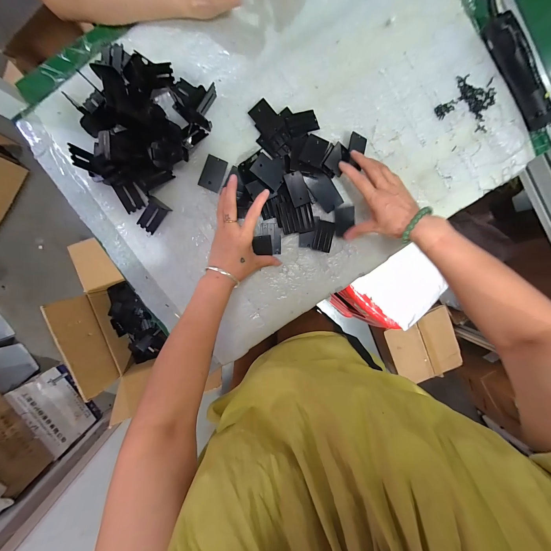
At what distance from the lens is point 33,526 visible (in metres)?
0.71

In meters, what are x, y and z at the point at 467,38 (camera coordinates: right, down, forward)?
(0.329, -0.406, 0.417)

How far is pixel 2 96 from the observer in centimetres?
38.2

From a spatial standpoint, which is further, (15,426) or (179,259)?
(15,426)

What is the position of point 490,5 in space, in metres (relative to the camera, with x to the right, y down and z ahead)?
(0.347, -0.435, 0.391)

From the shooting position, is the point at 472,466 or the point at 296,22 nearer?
the point at 472,466

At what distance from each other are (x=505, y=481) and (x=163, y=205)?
1.610 feet

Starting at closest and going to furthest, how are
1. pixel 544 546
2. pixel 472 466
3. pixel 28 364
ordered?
1. pixel 544 546
2. pixel 472 466
3. pixel 28 364

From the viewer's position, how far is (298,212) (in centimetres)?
42.3

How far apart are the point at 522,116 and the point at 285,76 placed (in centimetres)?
42.5

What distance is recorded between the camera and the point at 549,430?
0.617 feet

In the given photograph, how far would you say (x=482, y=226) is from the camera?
1.04 m

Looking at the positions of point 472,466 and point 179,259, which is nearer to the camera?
point 472,466

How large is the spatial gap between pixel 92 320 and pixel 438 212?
1.00 m

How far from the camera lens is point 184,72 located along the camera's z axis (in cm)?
40.3

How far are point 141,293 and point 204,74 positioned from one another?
393mm

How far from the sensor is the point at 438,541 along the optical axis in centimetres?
11.6

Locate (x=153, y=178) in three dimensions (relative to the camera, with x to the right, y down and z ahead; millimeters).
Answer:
(-206, -164, 411)

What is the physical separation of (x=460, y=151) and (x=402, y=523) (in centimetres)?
54.3

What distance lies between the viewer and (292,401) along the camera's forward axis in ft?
0.81

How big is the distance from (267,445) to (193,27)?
60.2 centimetres

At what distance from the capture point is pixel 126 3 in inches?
14.96

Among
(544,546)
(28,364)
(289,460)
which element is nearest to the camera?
(544,546)
